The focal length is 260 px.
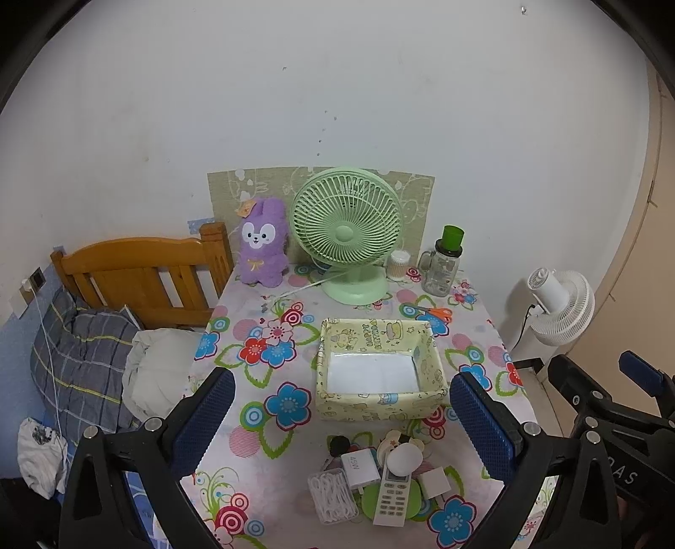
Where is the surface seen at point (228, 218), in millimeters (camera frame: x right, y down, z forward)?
(-312, -215, 654)

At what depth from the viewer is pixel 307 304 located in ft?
2.05

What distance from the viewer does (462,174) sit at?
59.1cm

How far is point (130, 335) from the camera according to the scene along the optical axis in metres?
0.71

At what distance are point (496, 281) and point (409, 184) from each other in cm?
50.6

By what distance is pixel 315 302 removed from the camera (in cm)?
63.3

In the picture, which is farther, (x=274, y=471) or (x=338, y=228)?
(x=338, y=228)

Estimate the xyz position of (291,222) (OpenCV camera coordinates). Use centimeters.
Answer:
(-9.8, -14.5, 49.6)

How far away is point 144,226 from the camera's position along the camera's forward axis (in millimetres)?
632

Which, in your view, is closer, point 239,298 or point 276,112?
point 276,112

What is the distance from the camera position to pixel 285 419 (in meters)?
0.40

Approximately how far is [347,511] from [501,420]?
35.3 centimetres

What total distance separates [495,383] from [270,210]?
0.66 meters

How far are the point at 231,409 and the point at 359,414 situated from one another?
22.7 centimetres

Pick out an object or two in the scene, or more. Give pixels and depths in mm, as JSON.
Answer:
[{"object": "empty box", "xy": [380, 406], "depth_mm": 351}, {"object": "clutter", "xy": [392, 498], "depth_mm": 280}, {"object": "bench", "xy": [253, 372], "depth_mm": 471}]

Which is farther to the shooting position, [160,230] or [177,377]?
[160,230]

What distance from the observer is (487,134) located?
508 millimetres

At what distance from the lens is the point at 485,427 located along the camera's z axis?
0.241 ft
